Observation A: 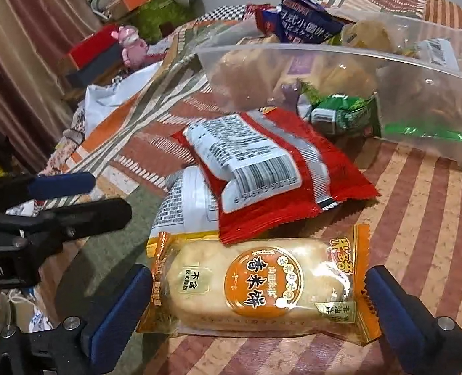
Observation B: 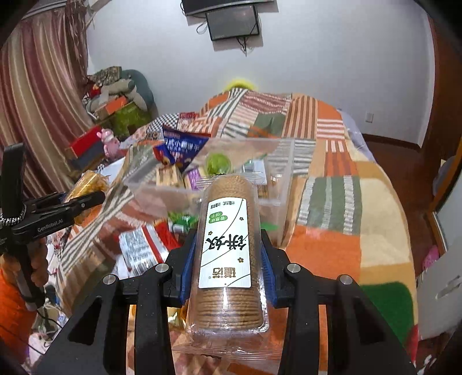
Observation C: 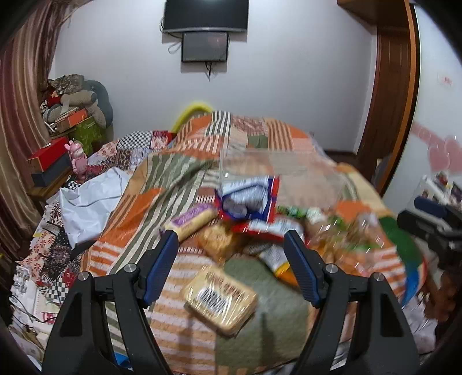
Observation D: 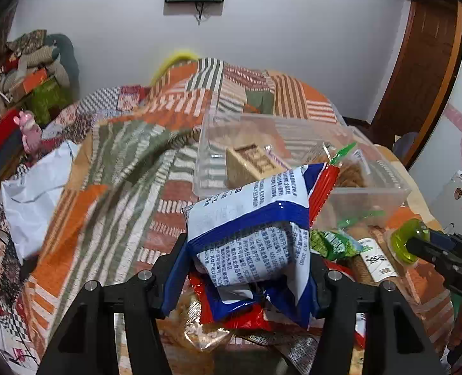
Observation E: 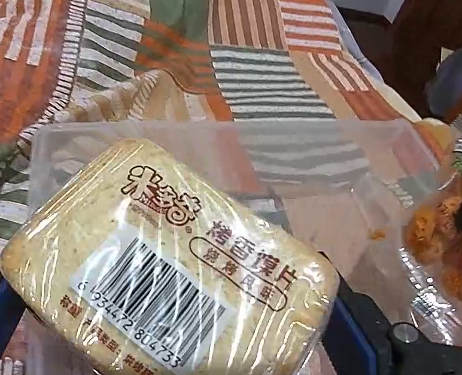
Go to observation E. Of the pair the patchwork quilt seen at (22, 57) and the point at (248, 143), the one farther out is the patchwork quilt seen at (22, 57).
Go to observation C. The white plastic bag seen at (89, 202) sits 520 millimeters from the camera.
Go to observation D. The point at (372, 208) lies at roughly 186 millimeters from the camera.
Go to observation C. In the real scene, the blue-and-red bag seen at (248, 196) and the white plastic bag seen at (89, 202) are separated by 635 millimeters, point to point.
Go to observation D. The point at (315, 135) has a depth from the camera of 283 millimeters.
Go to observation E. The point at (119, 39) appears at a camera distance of 387 millimeters.
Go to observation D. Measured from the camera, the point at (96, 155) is 281 millimeters away.
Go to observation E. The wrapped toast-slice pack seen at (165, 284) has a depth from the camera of 82 millimeters.
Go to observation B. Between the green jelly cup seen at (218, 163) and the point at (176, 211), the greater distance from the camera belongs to the green jelly cup seen at (218, 163).
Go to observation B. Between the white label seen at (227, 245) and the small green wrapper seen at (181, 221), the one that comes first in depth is the white label.
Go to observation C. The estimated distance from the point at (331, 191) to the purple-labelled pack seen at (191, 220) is 278 millimeters.
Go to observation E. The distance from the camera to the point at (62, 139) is 168 millimeters.
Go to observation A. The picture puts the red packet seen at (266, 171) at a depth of 119 millimeters.
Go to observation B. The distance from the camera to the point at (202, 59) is 1246 millimeters.
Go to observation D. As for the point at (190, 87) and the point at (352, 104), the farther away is the point at (352, 104).
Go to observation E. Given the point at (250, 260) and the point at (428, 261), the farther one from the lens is the point at (428, 261).
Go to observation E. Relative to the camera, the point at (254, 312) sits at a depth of 83 millimeters.
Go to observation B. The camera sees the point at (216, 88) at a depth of 1429 millimeters.
